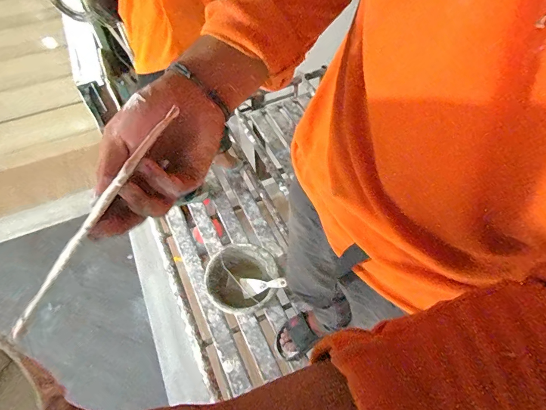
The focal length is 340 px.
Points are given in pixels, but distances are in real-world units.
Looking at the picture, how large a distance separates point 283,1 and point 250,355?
1.202 meters

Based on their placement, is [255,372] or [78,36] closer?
[255,372]

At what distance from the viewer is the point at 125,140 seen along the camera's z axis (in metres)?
0.268

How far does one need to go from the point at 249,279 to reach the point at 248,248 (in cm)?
11.8

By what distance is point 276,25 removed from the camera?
290 mm

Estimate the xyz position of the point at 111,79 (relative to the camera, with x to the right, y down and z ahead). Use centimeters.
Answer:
(-85.2, -66.6, 177.9)

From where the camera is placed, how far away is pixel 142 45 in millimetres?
860

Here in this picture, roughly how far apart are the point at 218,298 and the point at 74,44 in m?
1.474

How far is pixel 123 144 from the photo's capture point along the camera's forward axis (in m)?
0.268

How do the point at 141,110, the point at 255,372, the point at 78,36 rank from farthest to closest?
the point at 78,36 → the point at 255,372 → the point at 141,110

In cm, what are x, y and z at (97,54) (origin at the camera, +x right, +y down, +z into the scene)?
(-92.7, -79.7, 177.9)

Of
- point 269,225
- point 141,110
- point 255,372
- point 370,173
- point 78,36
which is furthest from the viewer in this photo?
point 78,36

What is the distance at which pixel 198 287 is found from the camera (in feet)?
4.345

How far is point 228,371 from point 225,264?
0.371 m

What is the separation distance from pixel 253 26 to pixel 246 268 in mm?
1049

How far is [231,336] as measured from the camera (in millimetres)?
1247

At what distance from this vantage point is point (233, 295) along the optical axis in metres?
1.191

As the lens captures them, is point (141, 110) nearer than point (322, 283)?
Yes

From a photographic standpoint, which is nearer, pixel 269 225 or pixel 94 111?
pixel 269 225

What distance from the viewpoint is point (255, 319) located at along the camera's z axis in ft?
4.237

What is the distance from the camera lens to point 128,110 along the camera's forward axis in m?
0.263

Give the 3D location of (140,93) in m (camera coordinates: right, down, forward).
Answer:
(-0.104, -0.087, 0.265)

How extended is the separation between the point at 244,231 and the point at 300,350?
0.546 meters
